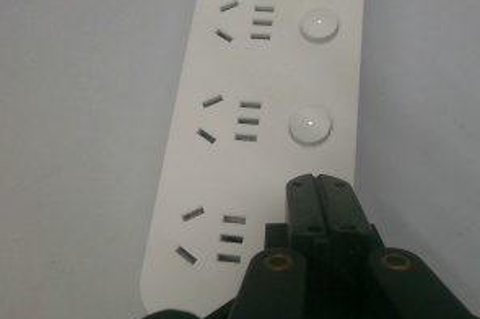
Would panning the wrist camera slightly right bring the round white button @ <319, 21> nearer the image centre?
(A) no
(B) yes
Answer:
B
To push the round white button @ <319, 21> out of the shot without it ever being centred, should the camera turn left or right?
(A) right
(B) left
Answer:
B
